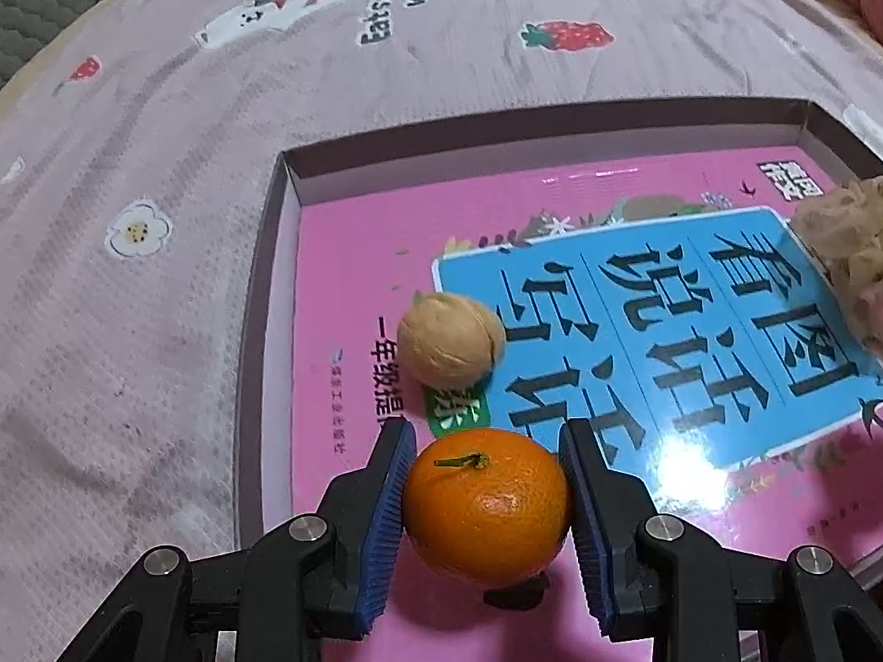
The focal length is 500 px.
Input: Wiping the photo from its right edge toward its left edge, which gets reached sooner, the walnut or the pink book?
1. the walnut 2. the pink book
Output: 2
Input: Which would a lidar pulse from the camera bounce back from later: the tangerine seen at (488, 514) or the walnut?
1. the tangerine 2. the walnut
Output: 2
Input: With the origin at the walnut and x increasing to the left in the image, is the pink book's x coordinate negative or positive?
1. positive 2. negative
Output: 2
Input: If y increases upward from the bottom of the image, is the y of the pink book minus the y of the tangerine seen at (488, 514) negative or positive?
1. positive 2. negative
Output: 1
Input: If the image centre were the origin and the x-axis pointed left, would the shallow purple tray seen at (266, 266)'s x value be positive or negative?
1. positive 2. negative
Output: 1
